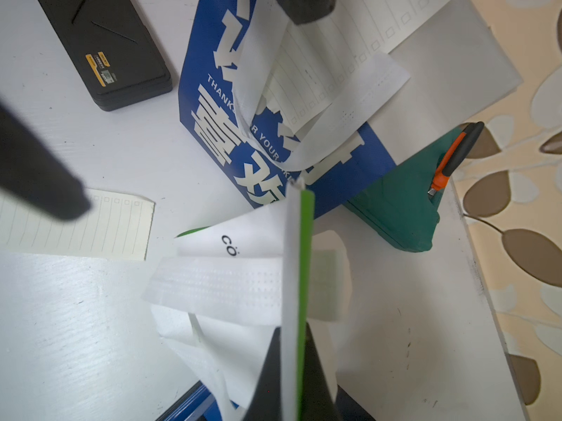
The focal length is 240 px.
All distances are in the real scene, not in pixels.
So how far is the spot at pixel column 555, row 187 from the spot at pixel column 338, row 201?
41.1 centimetres
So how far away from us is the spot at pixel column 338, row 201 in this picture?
21.4 centimetres
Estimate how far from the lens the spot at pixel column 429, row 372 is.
39.9 centimetres
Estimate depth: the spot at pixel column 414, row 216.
36.3 centimetres
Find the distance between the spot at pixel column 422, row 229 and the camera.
36.7 centimetres
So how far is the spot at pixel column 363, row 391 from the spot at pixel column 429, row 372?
13.8 centimetres
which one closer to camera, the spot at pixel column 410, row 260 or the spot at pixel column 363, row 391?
The spot at pixel column 363, row 391
